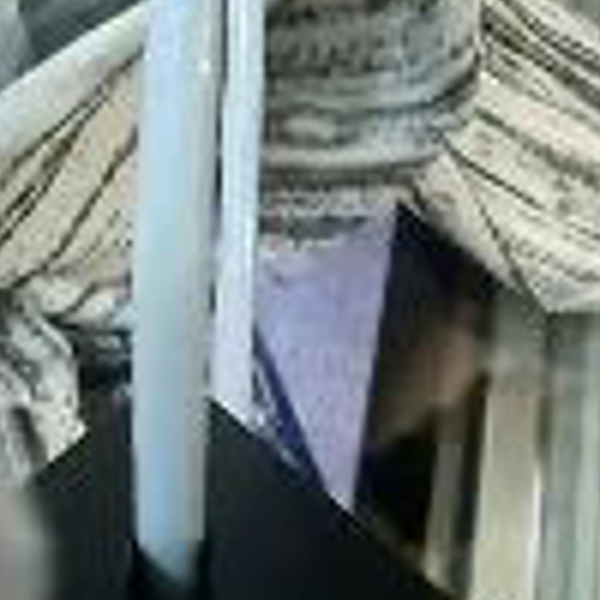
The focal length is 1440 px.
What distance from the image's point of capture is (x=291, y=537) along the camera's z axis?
0.402 feet

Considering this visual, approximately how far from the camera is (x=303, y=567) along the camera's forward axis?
4.63 inches

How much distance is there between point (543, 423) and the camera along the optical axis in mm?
494

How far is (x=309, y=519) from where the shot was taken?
0.13 metres

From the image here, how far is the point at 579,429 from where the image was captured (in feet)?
1.63

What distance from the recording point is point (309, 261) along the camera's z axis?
1.481 ft

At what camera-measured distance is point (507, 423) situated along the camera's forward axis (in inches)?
19.14

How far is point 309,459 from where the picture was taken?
0.43 metres
